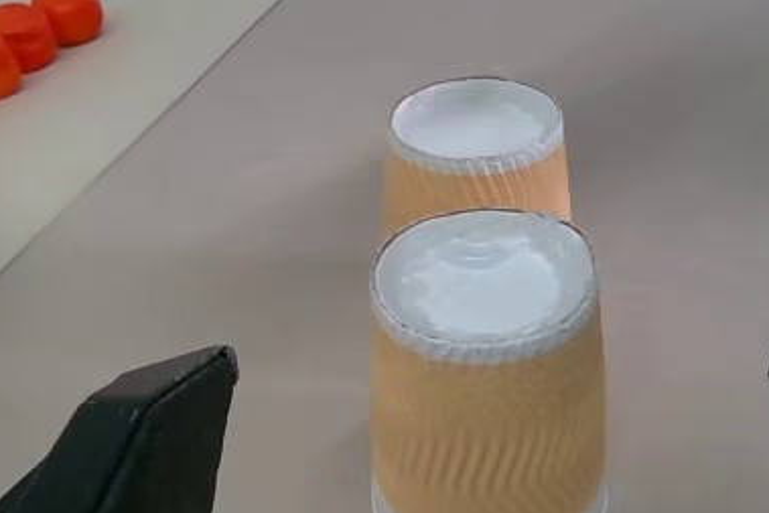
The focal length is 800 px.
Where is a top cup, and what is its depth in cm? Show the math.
Location: (471, 140)
Edges: (387, 161), (562, 143)
Size in pixels = sqrt((562 - 387)^2 + (161 - 143)^2) = 176 px
True size ≈ 5.1 cm
Distance = focal length * true size / size in pixels = 800 * 5.1 / 176 = 23.2 cm
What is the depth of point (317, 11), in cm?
51.7
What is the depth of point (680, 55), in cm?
43.5
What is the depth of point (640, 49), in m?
0.442
